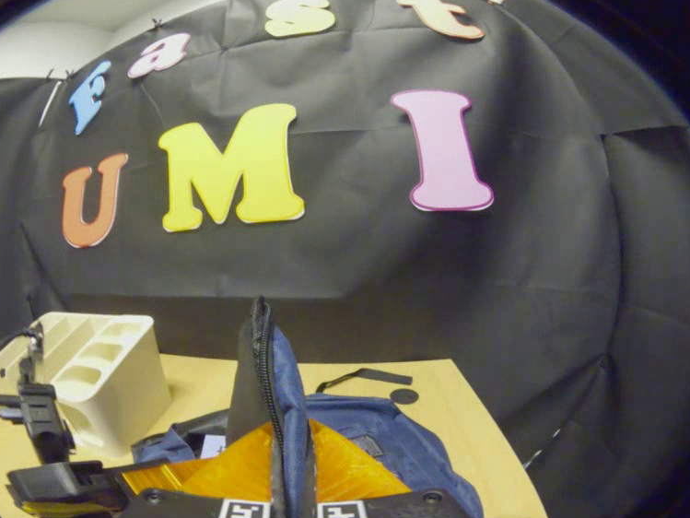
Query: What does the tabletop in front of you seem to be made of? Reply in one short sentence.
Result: It seems to be made of light-coloured wood.
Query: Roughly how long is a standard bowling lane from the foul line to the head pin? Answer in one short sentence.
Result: It is about 18 metres, or 60 feet, long.
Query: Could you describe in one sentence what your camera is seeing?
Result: A gripper with orange fingers is holding part of a blue bag above a light wooden table, next to a cream-coloured holder with compartments and in front of a black backdrop with colourful letters.
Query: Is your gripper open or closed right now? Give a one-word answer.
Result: Closed
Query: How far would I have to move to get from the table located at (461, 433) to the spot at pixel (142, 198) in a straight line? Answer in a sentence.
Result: Taking depth into account, the table located at (461, 433) and the spot at pixel (142, 198) are 88.0 cm apart.
